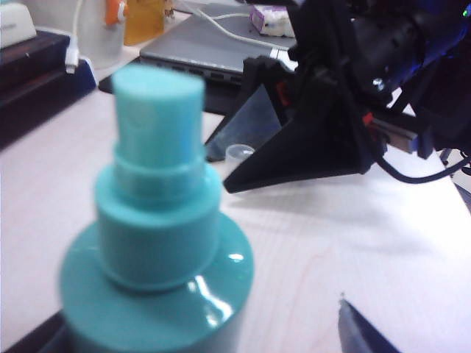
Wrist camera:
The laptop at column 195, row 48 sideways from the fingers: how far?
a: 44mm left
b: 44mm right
a
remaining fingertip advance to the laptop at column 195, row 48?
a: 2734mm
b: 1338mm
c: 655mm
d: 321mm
d
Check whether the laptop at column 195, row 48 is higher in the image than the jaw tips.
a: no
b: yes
b
